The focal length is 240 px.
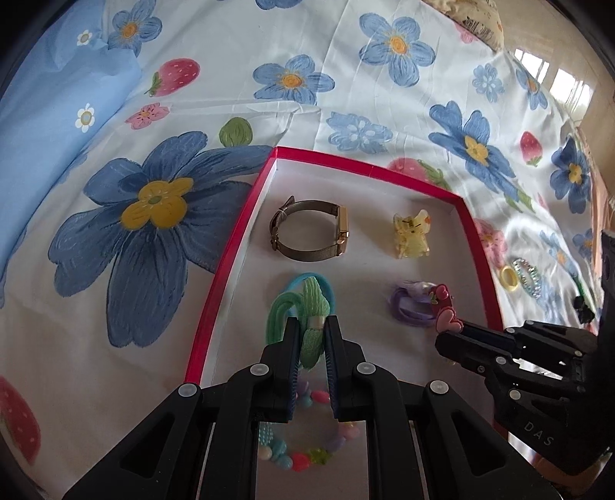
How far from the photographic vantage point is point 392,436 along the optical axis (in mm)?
49

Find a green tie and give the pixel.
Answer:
[313,307]

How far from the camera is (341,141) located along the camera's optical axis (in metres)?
0.32

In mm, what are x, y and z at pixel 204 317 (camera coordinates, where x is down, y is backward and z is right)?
(29, -115, -57)

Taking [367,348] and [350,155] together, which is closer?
[367,348]

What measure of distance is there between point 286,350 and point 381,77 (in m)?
0.49

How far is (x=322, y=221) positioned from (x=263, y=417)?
0.522ft

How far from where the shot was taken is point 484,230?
0.27m

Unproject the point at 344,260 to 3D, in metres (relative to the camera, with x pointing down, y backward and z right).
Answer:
(-0.002, -0.181, 0.025)

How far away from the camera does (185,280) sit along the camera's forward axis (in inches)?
6.25

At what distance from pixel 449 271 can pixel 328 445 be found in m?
0.18

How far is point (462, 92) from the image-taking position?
0.36m

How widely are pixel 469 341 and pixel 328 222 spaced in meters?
0.14

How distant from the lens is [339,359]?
0.09 m

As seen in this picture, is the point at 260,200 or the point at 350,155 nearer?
the point at 260,200

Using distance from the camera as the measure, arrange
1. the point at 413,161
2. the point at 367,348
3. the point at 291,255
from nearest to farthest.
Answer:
the point at 367,348
the point at 291,255
the point at 413,161

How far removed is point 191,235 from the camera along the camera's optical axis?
17.8cm

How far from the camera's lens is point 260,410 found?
0.07 meters
